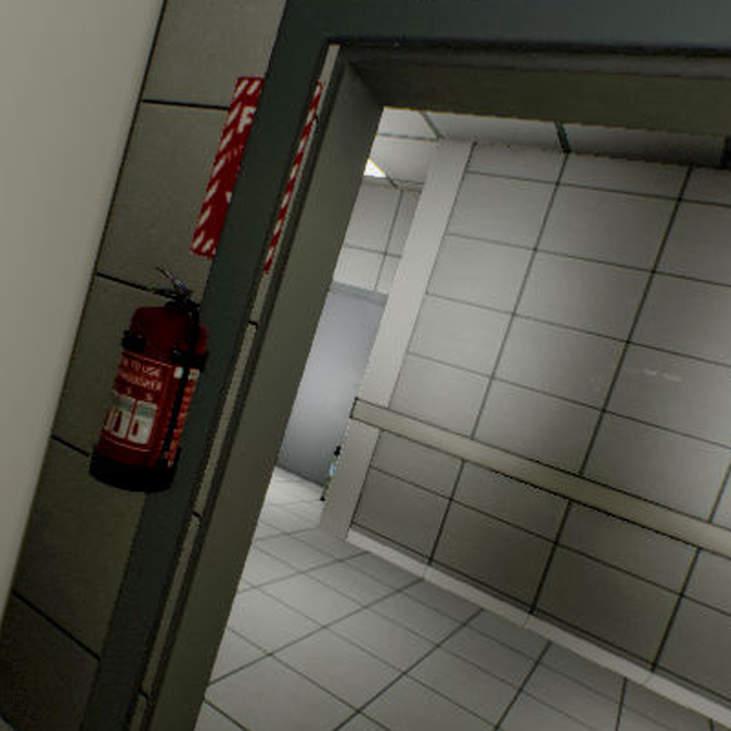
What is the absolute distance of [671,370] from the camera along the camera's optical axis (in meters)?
3.85

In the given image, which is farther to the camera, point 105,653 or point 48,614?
point 48,614

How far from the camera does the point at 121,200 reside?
168 cm

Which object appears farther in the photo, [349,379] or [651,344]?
[349,379]

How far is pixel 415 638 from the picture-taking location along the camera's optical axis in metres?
3.26

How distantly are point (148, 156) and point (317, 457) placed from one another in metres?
5.01

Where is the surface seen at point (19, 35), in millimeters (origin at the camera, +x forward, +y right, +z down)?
(888, -494, -465)

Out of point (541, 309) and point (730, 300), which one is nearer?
point (730, 300)

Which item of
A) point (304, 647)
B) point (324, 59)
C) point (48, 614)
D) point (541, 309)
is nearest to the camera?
point (324, 59)

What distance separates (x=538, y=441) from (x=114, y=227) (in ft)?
10.8

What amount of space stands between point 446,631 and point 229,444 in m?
2.70

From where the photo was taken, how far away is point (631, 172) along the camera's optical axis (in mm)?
4171

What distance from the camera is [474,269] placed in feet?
15.0

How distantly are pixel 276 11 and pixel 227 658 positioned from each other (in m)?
2.39

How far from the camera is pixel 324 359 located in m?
6.54

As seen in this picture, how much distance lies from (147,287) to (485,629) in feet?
10.5

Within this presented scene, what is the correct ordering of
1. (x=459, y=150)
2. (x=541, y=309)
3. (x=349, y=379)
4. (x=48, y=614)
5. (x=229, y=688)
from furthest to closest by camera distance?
(x=349, y=379) → (x=459, y=150) → (x=541, y=309) → (x=229, y=688) → (x=48, y=614)

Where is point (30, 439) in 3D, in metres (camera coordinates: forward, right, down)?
(1.04, -0.60, 0.14)

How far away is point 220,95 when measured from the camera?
5.11 feet

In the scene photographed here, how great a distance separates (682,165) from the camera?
400 centimetres

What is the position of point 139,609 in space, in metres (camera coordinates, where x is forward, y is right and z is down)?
(1.43, -0.58, 0.62)

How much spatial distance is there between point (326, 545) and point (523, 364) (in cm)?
203

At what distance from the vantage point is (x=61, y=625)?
5.18 ft
